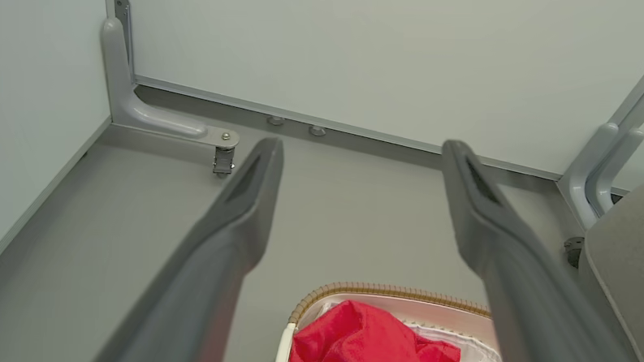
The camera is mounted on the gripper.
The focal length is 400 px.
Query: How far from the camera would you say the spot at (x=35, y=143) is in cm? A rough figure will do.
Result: The spot at (x=35, y=143) appears at a camera distance of 49 cm.
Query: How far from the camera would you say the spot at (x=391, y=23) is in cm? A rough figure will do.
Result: The spot at (x=391, y=23) appears at a camera distance of 64 cm.
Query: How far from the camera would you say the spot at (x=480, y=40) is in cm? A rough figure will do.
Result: The spot at (x=480, y=40) appears at a camera distance of 65 cm.
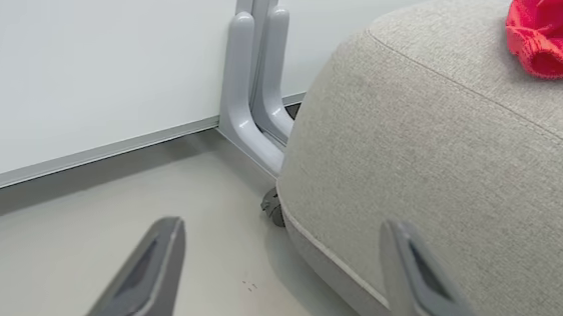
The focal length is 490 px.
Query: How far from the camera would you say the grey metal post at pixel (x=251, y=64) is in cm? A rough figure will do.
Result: The grey metal post at pixel (x=251, y=64) appears at a camera distance of 73 cm.
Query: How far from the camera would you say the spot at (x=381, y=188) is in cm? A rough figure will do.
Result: The spot at (x=381, y=188) appears at a camera distance of 43 cm.
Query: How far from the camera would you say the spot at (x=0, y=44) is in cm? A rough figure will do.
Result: The spot at (x=0, y=44) appears at a camera distance of 48 cm.
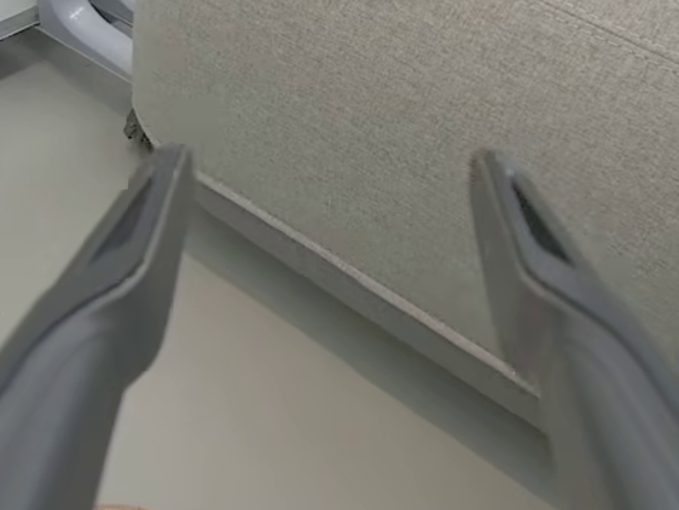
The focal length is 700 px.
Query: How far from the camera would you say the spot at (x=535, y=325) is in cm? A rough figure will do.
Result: The spot at (x=535, y=325) appears at a camera distance of 8 cm.
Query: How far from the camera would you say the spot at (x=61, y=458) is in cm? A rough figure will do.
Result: The spot at (x=61, y=458) appears at a camera distance of 7 cm.
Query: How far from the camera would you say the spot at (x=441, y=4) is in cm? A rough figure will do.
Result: The spot at (x=441, y=4) appears at a camera distance of 33 cm.
